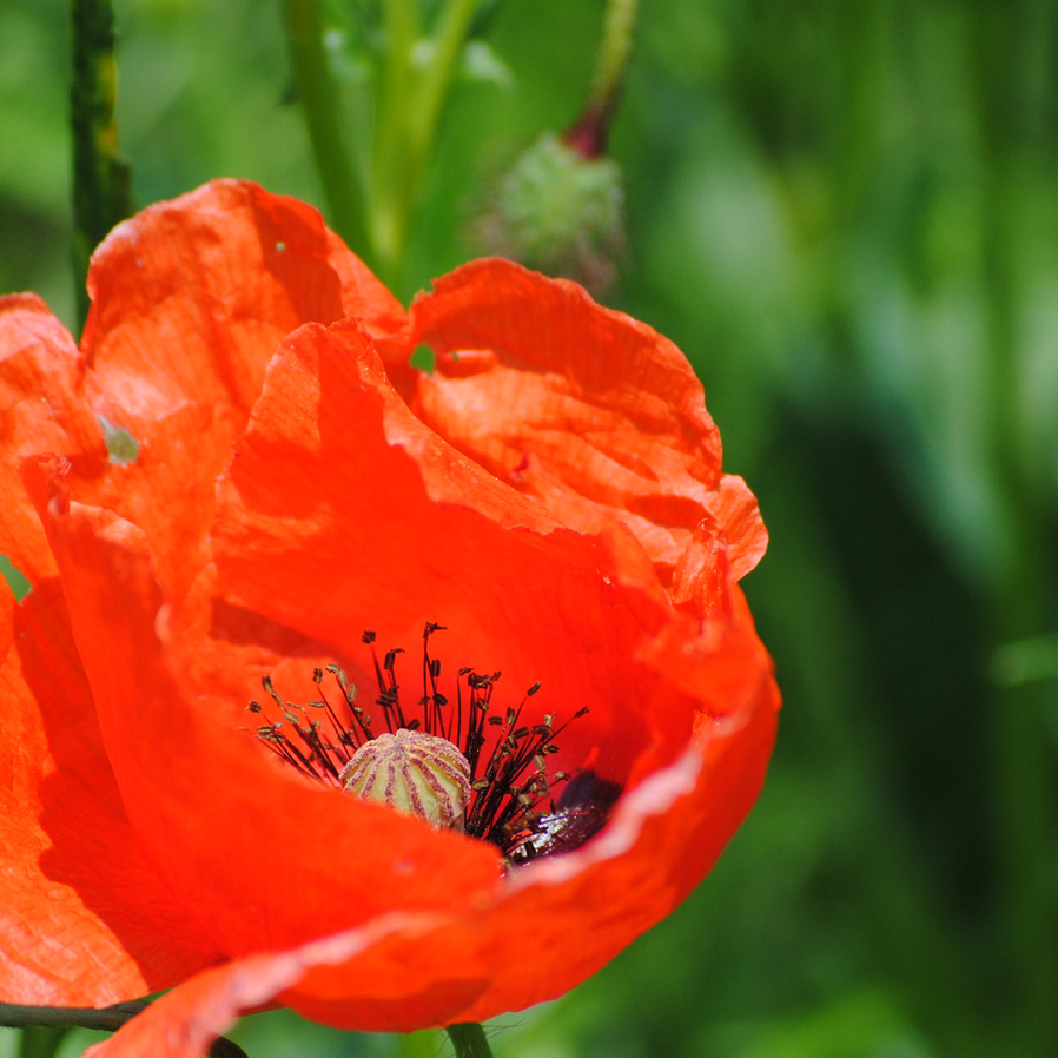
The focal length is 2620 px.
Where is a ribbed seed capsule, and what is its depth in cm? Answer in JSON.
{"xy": [412, 775], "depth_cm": 19.7}
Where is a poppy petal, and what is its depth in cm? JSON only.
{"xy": [428, 950], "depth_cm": 15.1}
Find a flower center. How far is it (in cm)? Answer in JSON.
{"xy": [440, 756], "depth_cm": 19.8}
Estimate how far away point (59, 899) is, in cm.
17.2
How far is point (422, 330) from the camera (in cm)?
18.7
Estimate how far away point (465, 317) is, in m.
0.187
